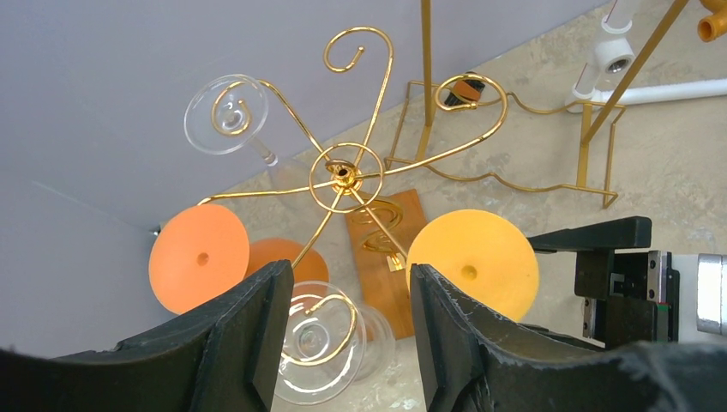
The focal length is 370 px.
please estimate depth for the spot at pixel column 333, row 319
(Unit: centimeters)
24.3 cm

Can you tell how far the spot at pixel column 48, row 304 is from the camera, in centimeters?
43.3 cm

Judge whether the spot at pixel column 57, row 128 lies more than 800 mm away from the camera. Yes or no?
no

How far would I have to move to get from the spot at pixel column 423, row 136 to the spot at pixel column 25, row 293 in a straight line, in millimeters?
545 mm

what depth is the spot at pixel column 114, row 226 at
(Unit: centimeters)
60.7 cm

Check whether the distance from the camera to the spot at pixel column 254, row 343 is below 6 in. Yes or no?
yes

